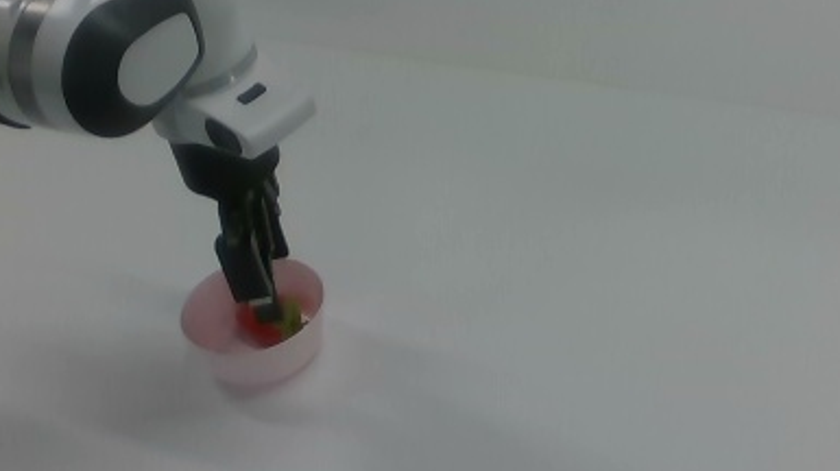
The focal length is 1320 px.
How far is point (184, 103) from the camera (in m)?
0.90
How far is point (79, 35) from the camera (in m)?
0.79
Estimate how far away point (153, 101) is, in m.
0.83
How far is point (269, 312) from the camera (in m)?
1.01
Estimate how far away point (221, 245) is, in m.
0.95
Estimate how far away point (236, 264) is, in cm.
95.8
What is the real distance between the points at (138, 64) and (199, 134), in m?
0.11
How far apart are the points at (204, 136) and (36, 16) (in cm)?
15.2
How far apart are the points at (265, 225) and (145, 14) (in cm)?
22.9
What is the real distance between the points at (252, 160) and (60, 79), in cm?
19.2
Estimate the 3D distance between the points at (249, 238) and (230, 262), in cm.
2.4
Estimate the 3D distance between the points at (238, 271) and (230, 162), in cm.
8.1
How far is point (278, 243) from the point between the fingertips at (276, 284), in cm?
3.8
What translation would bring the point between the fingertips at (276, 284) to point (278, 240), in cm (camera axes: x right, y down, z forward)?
0.0, -3.3, 2.1
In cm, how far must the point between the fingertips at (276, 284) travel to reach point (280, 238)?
4.0
